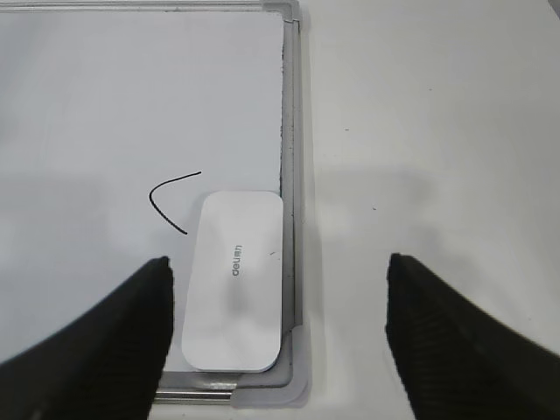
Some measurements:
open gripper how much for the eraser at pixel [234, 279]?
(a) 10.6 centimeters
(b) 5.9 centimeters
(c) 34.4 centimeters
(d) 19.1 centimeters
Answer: b
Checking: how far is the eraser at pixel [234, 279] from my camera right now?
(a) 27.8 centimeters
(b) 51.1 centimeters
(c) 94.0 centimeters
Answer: a
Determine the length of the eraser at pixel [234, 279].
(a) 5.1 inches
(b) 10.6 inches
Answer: a
